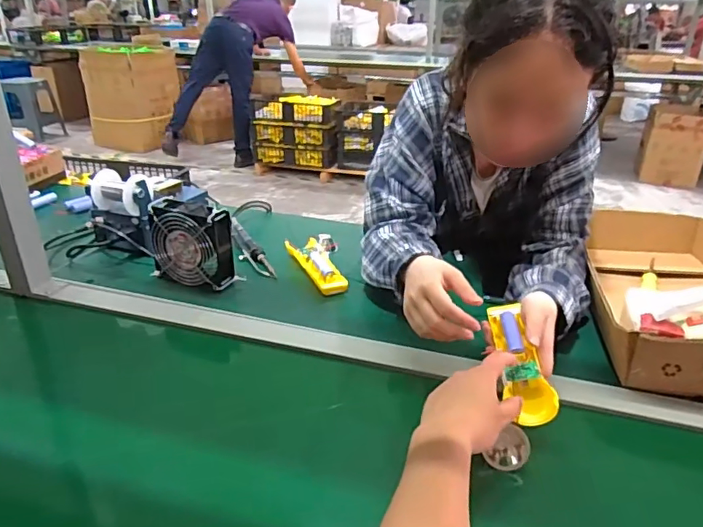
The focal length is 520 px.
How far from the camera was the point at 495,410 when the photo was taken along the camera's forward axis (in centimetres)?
47.1

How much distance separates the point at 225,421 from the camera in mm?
785

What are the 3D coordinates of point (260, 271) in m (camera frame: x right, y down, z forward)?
(-0.143, 0.012, 0.823)

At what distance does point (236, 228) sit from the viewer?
92.4 cm

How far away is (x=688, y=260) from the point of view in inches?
33.28

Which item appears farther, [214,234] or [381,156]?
[381,156]

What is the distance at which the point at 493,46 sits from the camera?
22.63 inches

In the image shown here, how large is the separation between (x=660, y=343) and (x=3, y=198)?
0.818 metres

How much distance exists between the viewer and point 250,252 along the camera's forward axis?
86.3cm

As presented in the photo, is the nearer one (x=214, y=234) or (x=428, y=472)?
(x=428, y=472)

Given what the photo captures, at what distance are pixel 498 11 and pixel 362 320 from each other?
1.379 ft

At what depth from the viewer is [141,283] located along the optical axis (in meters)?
0.782

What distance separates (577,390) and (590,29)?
0.399 metres

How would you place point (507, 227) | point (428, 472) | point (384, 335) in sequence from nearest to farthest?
point (428, 472), point (384, 335), point (507, 227)

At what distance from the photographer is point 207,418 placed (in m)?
0.775

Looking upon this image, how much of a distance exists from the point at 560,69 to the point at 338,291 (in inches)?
16.40

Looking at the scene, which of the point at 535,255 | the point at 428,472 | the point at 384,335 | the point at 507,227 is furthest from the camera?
the point at 507,227

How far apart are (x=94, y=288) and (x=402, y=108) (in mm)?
534

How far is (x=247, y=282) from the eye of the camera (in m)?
0.796

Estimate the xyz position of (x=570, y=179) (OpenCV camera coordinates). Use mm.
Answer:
(325, -125, 766)

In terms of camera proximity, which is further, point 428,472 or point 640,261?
point 640,261

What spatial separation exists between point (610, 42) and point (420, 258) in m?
0.320

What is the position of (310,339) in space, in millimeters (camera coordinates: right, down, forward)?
(-54, 100, 684)
